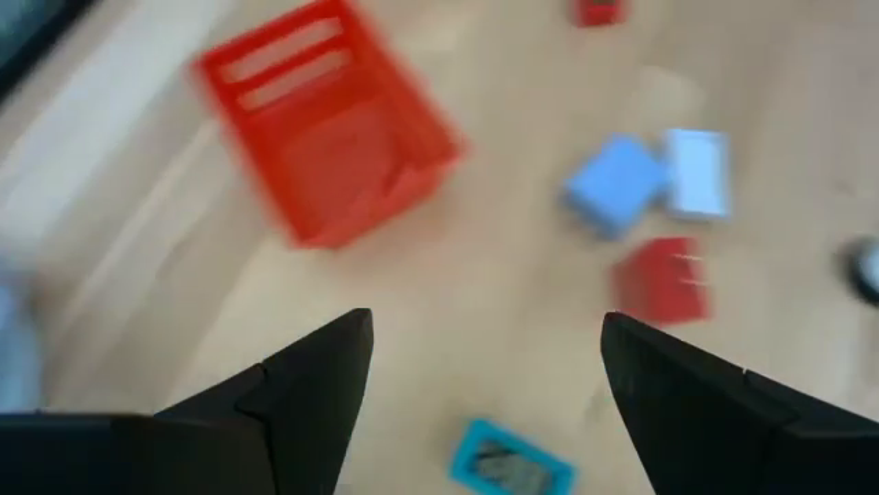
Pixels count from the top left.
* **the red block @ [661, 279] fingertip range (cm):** 16.3
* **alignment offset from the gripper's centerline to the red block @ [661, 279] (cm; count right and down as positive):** 10.4, 3.8
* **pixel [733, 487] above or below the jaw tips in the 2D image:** below
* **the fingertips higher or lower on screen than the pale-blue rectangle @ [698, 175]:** lower
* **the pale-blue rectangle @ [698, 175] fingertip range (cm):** 25.8
